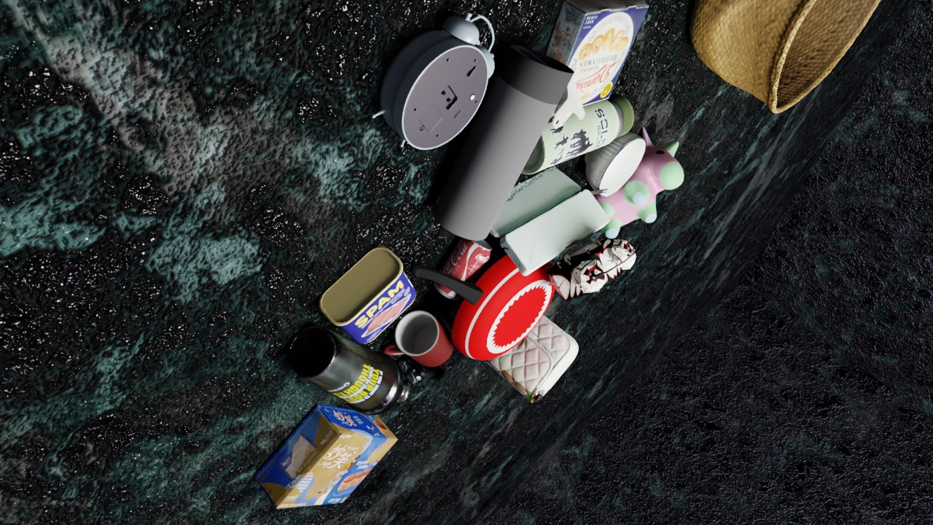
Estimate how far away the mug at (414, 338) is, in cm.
107.3
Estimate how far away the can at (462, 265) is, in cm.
102.5
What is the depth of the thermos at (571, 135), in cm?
97.6
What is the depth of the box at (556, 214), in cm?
101.0
